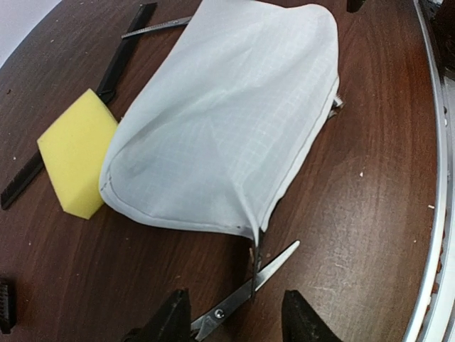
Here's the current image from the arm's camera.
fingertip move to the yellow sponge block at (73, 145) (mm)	left by 124 / up by 46 / forward by 86
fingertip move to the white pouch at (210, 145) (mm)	left by 13 / up by 53 / forward by 50
